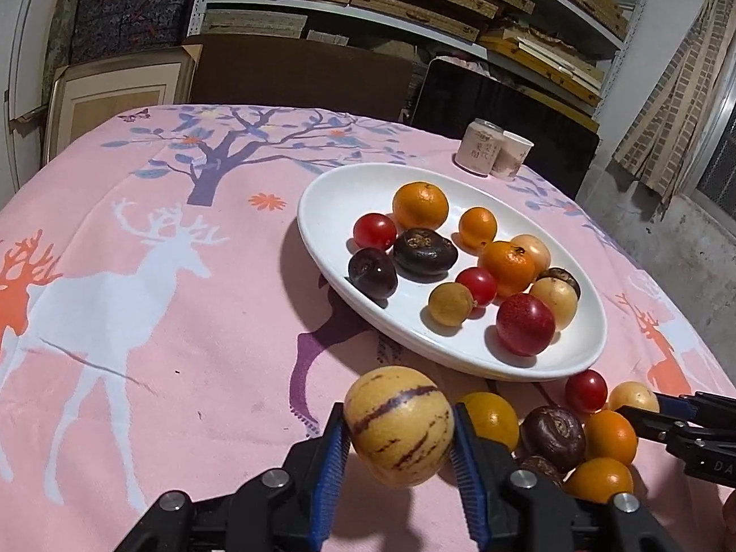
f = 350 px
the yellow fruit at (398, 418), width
About 1.2 inches
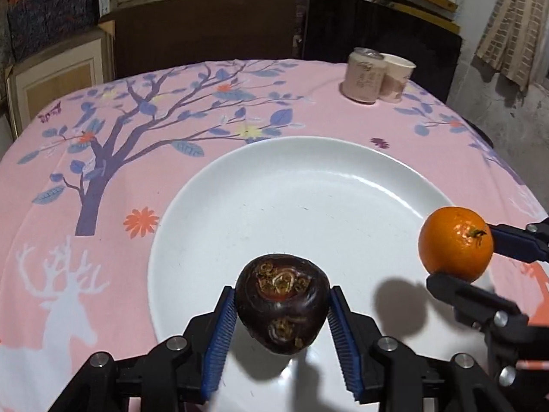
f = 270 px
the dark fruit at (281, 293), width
About 1.6 inches
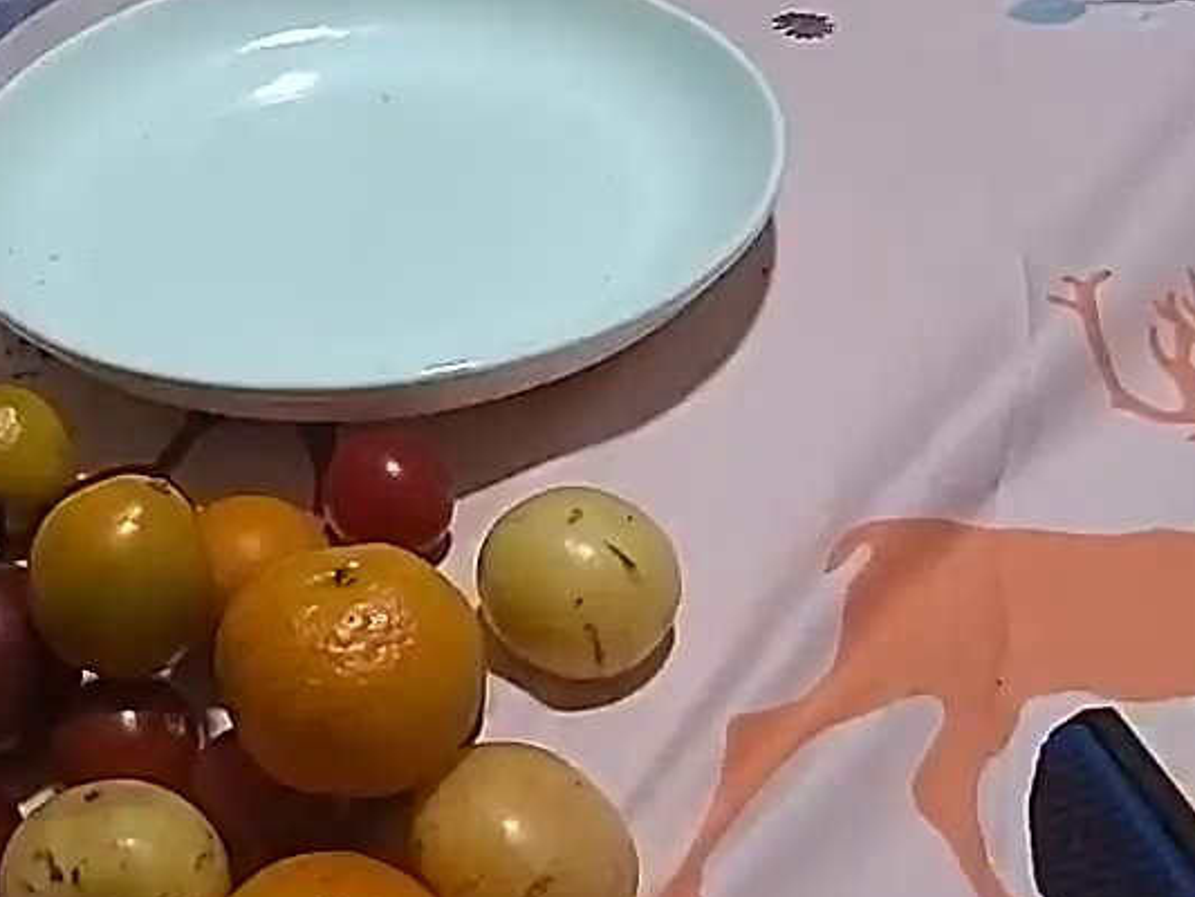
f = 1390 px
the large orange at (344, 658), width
About 1.8 inches
